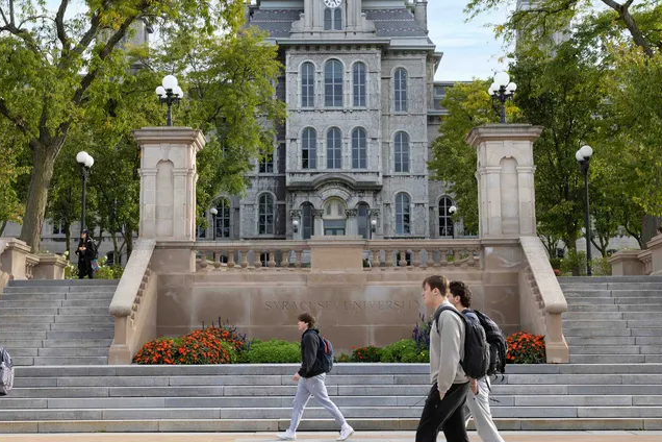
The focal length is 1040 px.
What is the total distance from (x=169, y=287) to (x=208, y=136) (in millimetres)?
23261

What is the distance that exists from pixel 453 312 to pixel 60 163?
3891 cm

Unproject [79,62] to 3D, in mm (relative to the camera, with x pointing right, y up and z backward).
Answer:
(-7691, 4851, -31337)

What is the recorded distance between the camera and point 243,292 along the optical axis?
2277 centimetres

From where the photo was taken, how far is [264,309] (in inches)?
893

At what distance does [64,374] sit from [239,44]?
2706 cm

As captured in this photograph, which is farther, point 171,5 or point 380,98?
point 380,98

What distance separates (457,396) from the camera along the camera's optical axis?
26.9 ft

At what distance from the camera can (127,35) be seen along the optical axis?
110 ft

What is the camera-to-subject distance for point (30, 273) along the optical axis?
2604 centimetres

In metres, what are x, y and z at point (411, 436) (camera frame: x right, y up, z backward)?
(1.14, -3.04, -14.89)

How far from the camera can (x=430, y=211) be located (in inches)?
2613

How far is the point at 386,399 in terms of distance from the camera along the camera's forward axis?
54.5 ft

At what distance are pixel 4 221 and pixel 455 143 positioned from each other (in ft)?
66.2

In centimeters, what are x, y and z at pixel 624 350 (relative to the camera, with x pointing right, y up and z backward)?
(557, -246, -1997)

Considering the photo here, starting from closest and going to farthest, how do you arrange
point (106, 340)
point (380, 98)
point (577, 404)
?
point (577, 404) < point (106, 340) < point (380, 98)

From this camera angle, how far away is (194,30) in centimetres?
3636

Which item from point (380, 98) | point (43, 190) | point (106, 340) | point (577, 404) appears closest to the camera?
point (577, 404)

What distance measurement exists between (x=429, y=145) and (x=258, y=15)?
46.7ft

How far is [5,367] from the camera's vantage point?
10.3 m

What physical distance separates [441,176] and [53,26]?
2068cm

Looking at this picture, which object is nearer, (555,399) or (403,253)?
(555,399)

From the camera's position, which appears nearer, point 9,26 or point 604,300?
point 604,300
